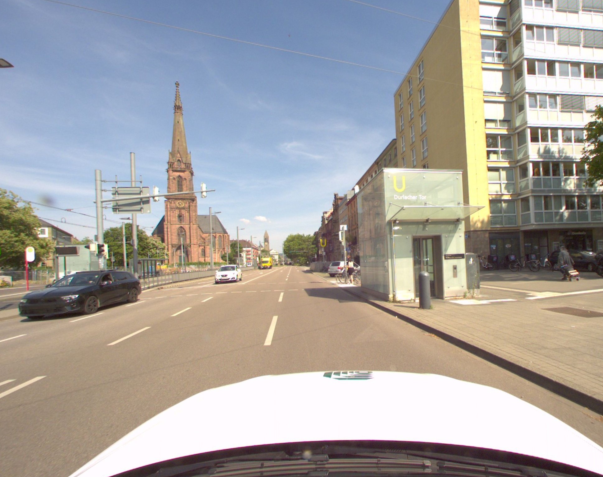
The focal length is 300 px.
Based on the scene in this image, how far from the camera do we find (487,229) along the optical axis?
22.6 meters

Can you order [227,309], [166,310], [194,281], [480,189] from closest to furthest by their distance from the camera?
1. [227,309]
2. [166,310]
3. [480,189]
4. [194,281]

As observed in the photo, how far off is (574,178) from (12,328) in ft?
109

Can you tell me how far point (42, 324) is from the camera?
32.8ft

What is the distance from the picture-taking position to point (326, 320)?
7397 mm

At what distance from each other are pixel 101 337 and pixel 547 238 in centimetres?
3008

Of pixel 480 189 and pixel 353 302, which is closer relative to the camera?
pixel 353 302

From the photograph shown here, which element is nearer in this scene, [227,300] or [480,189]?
[227,300]

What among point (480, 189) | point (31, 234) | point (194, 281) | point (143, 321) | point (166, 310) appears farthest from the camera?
point (31, 234)

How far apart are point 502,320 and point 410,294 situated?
11.7 feet

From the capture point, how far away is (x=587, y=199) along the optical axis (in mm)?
21518

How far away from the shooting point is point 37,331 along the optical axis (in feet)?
28.5

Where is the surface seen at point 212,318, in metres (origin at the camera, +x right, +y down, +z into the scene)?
(-2.38, 2.19, 8.63)

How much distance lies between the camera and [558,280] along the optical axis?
11528mm

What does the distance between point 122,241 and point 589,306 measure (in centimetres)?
4526

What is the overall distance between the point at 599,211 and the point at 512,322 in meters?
26.2

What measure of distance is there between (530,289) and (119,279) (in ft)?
55.4

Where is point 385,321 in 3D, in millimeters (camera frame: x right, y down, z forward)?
(1999, 1933, 6805)

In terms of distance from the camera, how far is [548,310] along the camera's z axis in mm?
6556

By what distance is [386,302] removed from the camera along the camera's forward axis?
893 centimetres

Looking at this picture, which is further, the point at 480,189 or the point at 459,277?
the point at 480,189

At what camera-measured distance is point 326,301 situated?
10.5m

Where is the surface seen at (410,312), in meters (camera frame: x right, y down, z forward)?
(2.78, 1.84, 7.21)
